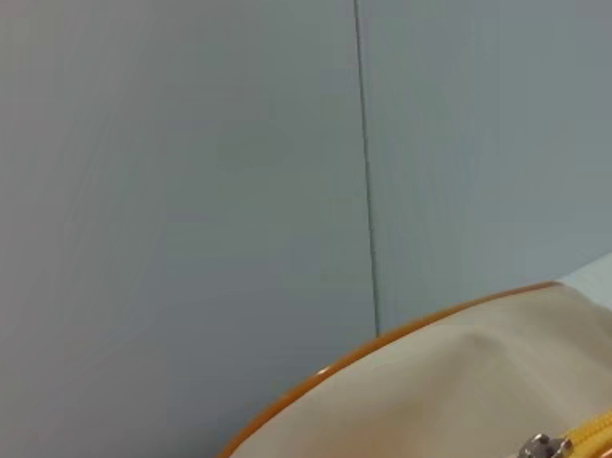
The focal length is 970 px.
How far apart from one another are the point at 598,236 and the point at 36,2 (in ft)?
1.90

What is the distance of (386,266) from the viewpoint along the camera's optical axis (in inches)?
25.13

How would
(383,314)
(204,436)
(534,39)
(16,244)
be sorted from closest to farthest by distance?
1. (16,244)
2. (204,436)
3. (383,314)
4. (534,39)

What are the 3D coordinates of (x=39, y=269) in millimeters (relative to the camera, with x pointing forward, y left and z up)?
(441, 121, -19)

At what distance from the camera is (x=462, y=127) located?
27.11 inches

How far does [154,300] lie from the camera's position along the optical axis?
494 millimetres

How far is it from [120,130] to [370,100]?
0.642 ft

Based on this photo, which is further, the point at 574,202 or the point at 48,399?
the point at 574,202

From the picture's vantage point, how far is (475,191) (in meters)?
0.71

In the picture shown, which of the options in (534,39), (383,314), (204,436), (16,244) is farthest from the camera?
(534,39)

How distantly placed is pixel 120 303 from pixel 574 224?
0.47 meters

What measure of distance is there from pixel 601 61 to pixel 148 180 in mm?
494

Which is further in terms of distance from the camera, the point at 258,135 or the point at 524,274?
the point at 524,274

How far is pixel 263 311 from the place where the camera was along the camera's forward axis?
21.85 inches

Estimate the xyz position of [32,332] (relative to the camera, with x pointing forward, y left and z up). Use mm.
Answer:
(442, 125, -47)

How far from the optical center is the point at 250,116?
0.53 meters

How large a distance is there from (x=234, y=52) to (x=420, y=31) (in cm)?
17.2

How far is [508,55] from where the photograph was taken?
0.72 m

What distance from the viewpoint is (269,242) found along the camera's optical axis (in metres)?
0.55

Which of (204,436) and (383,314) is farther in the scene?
(383,314)

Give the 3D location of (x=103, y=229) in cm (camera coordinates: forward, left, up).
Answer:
(46.4, 9.7, 0.0)

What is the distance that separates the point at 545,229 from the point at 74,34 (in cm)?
46.6

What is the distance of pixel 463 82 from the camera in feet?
2.24
